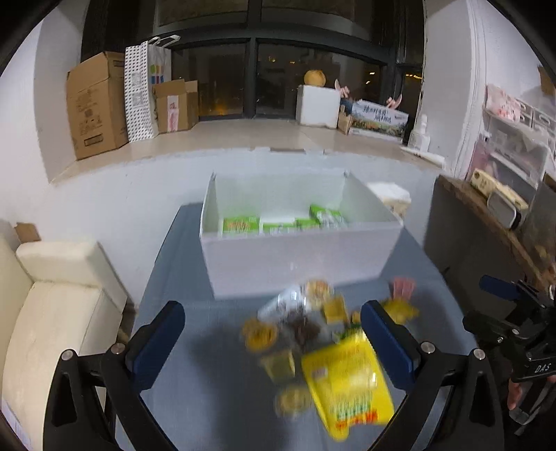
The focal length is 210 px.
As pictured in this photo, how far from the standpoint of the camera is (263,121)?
0.811m

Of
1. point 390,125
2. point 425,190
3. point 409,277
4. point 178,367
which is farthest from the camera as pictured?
point 390,125

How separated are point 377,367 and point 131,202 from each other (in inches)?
26.35

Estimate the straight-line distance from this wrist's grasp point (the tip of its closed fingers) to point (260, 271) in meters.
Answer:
0.150

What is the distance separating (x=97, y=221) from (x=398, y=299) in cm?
82.1

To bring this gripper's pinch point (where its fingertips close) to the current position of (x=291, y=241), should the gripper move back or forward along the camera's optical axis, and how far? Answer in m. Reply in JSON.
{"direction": "forward", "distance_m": 0.122}

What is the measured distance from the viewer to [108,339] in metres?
0.550

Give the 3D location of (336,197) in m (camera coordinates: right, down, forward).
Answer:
(0.141, -0.095, 0.463)

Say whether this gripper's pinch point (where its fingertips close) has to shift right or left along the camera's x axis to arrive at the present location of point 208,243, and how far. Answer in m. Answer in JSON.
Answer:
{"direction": "left", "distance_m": 0.074}

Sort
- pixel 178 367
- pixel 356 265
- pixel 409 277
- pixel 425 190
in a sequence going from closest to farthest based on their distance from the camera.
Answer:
1. pixel 178 367
2. pixel 356 265
3. pixel 409 277
4. pixel 425 190

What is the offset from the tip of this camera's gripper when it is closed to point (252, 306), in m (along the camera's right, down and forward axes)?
(-0.031, 0.062, 0.169)

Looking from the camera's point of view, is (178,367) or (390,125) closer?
(178,367)

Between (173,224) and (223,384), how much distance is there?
0.354 meters

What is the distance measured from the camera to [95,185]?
1.480 ft

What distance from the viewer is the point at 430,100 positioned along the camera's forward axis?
1.855 feet

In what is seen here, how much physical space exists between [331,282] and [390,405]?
0.210 metres

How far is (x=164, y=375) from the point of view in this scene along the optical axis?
20.4 cm

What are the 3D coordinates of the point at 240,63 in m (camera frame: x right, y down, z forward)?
(-0.154, -0.805, 0.719)

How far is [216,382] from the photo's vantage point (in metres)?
0.209

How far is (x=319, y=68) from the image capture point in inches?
30.03

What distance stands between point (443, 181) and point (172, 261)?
2.735 feet

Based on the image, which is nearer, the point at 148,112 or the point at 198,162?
the point at 198,162

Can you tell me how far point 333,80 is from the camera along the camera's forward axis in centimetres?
80.7

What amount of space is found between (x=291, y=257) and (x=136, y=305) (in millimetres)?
921

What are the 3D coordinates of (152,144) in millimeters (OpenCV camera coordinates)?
(-387, -306, 553)

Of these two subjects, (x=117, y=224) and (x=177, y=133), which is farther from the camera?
(x=177, y=133)

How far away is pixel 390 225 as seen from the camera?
27.3 centimetres
